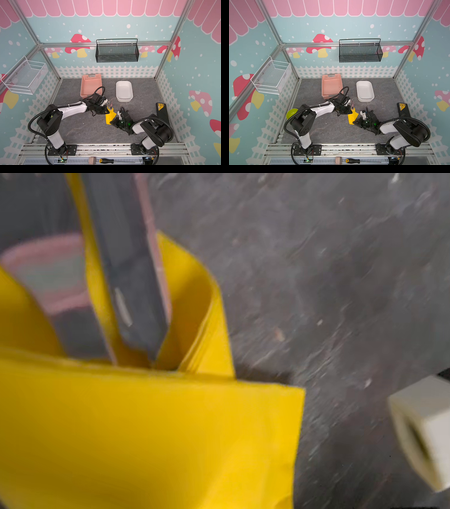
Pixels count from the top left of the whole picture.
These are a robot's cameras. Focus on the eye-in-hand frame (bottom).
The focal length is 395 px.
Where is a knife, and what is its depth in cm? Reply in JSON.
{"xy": [111, 213], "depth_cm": 11.2}
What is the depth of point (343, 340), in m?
0.186
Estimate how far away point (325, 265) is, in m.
0.170
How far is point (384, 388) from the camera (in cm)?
21.2
